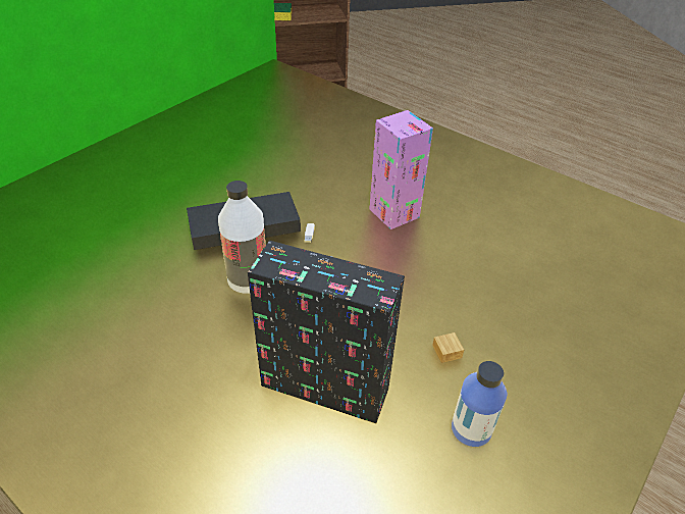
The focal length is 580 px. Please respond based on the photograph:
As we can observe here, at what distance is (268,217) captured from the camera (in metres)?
1.047

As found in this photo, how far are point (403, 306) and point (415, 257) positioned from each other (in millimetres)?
120

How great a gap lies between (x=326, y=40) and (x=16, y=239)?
153.3 cm

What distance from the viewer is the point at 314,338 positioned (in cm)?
70.3

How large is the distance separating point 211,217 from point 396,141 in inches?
14.06

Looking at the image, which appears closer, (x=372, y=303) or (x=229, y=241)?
(x=372, y=303)

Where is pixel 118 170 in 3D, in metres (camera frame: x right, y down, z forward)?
(-0.462, -0.178, 1.192)

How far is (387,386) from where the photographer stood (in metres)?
0.800

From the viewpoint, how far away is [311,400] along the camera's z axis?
0.799 m

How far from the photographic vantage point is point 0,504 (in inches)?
56.26

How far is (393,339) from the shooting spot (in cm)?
72.6

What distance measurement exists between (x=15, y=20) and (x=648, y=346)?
1.198 metres

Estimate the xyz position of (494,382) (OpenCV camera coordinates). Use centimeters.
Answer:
(18.0, 14.9, 68.4)

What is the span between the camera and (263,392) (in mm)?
814

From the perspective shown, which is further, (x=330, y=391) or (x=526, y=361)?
(x=526, y=361)

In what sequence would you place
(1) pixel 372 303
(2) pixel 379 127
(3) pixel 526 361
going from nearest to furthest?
(1) pixel 372 303 < (3) pixel 526 361 < (2) pixel 379 127

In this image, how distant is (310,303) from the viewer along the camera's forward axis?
2.173 feet
